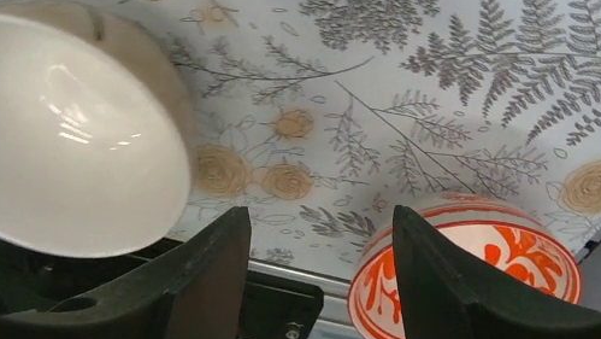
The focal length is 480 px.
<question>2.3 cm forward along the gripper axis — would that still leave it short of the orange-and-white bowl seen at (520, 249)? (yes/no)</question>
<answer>yes</answer>
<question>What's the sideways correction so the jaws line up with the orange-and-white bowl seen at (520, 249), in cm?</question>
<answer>11.1 right</answer>
